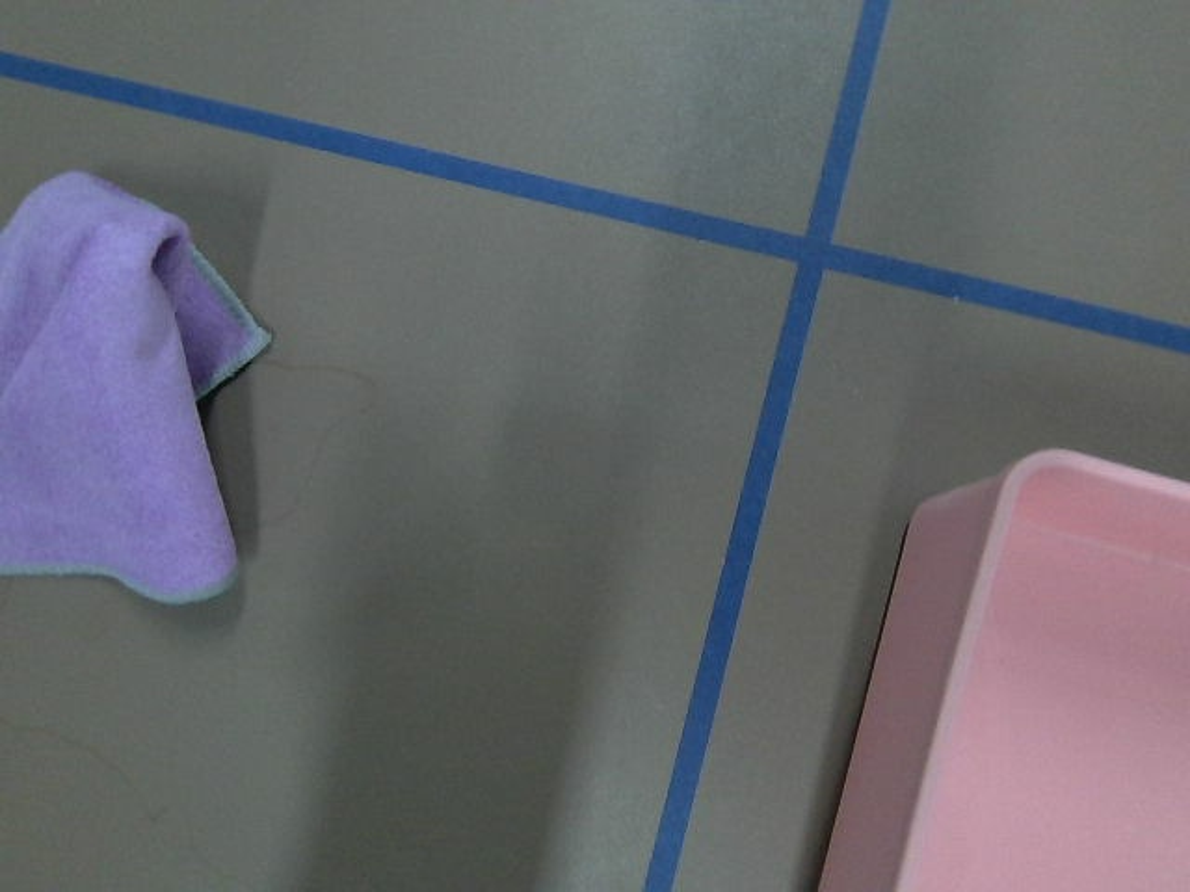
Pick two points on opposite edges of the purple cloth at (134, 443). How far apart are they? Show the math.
True size: about 13.9 cm
Endpoints: (134, 197), (134, 590)
Size in the image = 590 - 197 = 393 px
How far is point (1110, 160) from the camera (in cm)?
32.9
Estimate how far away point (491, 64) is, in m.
0.344
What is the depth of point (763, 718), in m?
0.320
